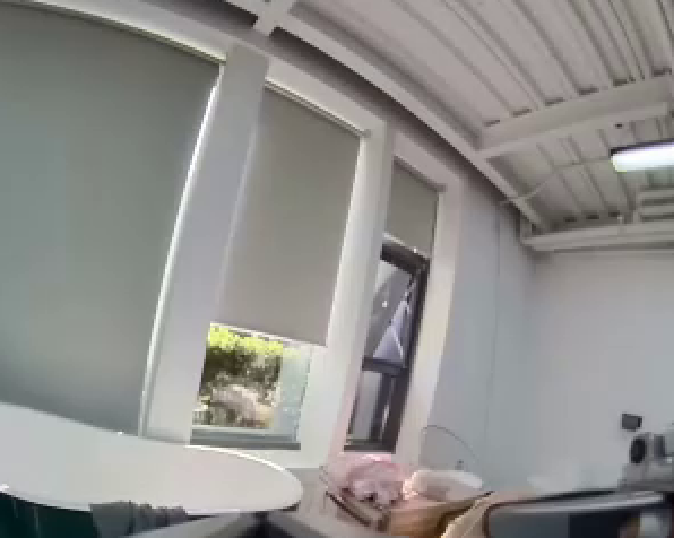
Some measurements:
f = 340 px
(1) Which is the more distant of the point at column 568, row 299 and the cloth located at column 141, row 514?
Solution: point at column 568, row 299
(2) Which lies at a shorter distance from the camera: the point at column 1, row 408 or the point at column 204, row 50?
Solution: point at column 1, row 408
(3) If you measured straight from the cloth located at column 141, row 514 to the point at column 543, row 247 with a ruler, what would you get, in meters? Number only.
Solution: 3.70
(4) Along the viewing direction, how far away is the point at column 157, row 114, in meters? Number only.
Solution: 1.53
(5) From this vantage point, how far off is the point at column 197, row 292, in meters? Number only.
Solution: 1.40
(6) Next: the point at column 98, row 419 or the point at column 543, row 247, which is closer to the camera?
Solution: point at column 98, row 419
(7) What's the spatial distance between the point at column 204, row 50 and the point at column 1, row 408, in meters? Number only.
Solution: 1.97
